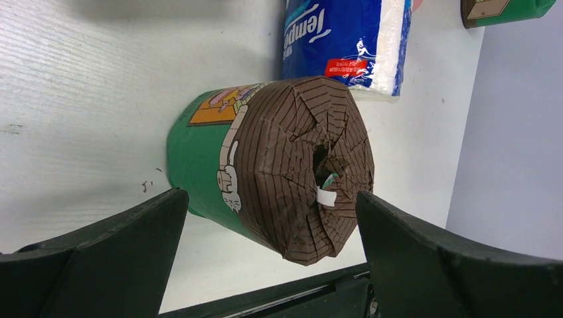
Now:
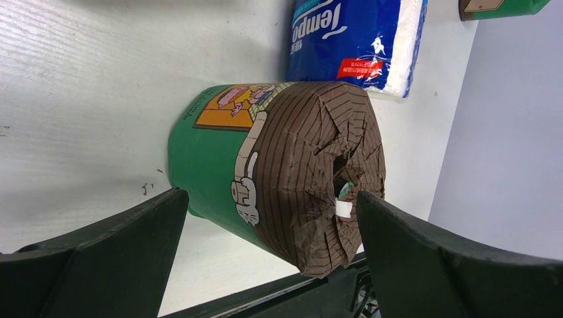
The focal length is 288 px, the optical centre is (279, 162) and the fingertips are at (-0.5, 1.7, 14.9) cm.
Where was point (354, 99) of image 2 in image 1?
[333, 92]
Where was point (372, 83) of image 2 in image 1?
[358, 81]
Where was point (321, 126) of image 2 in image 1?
[296, 115]
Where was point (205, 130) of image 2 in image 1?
[197, 127]
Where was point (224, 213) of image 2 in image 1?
[214, 205]
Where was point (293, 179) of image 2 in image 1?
[269, 163]
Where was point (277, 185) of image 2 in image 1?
[254, 169]
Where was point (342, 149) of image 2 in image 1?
[321, 138]
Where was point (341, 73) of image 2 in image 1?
[327, 73]
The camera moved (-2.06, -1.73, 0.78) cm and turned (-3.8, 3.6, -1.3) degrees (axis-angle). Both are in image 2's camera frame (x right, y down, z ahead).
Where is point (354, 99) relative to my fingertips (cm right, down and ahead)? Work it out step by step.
Same point in image 1: (333, 92)
Lens distortion: small
With the camera's turn undone = (333, 92) rotated by (3.8, -3.6, 1.3) degrees = (317, 73)
Parallax in x = 317 - 354 = -37 px
Pixels from centre = 317 - 279 = 38 px
Depth = (focal length × move right - pixels from centre × move ahead) / parallax = (288 × (-2.06) - 38 × 0.78) / (-37) = (-593.28 - 29.64) / (-37) = -622.92 / (-37) = 16.8 cm
Right of the camera = (x - centre x) × depth / focal length = (354 - 279) × 16.8 / 288 = 4.4 cm
Down from the camera = (y - centre y) × depth / focal length = (99 - 162) × 16.8 / 288 = -3.7 cm
Offset = (right, down, depth) - fingertips = (4.4, -3.7, 16.8) - (-0.5, 1.7, 14.9) = (4.9, -5.4, 1.9) cm
If I closed now, would that point be between the fingertips? no
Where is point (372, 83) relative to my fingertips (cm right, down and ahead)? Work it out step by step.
Same point in image 1: (358, 81)
Lens distortion: small
With the camera's turn undone = (358, 81) rotated by (3.8, -3.6, 1.3) degrees = (342, 63)
Parallax in x = 342 - 372 = -30 px
Pixels from centre = 342 - 279 = 63 px
Depth = (focal length × move right - pixels from centre × move ahead) / parallax = (288 × (-2.06) - 63 × 0.78) / (-30) = (-593.28 - 49.14) / (-30) = -642.42 / (-30) = 21.4 cm
Right of the camera = (x - centre x) × depth / focal length = (372 - 279) × 21.4 / 288 = 6.9 cm
Down from the camera = (y - centre y) × depth / focal length = (83 - 162) × 21.4 / 288 = -5.9 cm
Offset = (right, down, depth) - fingertips = (6.9, -5.9, 21.4) - (-0.5, 1.7, 14.9) = (7.4, -7.6, 6.5) cm
If I closed now, would that point be between the fingertips? no
